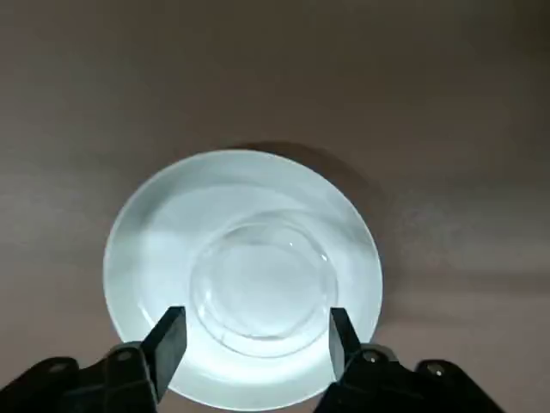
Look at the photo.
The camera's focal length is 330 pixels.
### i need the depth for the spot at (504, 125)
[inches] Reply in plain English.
8.1 inches or so.

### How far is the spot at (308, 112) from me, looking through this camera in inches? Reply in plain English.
Depth: 8.3 inches.

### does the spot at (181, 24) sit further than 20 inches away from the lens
no

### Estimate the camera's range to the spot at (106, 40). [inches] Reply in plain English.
That's 8.3 inches.

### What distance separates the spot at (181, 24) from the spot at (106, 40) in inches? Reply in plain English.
It's about 2.0 inches.

